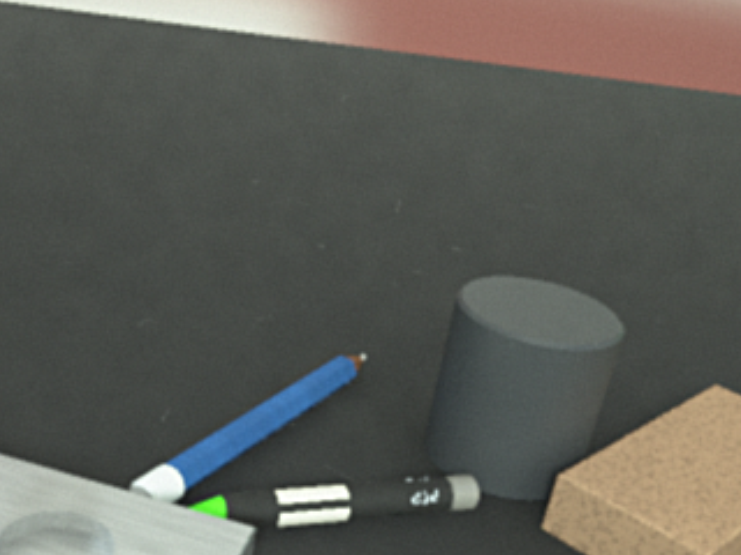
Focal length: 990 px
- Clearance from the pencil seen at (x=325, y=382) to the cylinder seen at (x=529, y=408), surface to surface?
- 34 mm
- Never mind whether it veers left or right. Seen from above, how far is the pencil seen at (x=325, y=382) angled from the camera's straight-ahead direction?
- 25 deg
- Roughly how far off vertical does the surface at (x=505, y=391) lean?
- 0 deg
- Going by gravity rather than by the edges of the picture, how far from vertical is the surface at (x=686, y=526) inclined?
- 89 deg
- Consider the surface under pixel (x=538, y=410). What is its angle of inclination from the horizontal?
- 90 deg
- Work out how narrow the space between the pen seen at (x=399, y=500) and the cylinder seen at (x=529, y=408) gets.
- 5 mm
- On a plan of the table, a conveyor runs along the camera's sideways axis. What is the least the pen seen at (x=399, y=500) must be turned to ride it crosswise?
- 64 deg
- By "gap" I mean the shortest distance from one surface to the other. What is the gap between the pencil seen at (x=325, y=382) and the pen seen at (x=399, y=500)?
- 5 mm
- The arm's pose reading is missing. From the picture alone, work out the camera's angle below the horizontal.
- 21 deg
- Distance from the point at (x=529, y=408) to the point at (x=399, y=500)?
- 47 mm
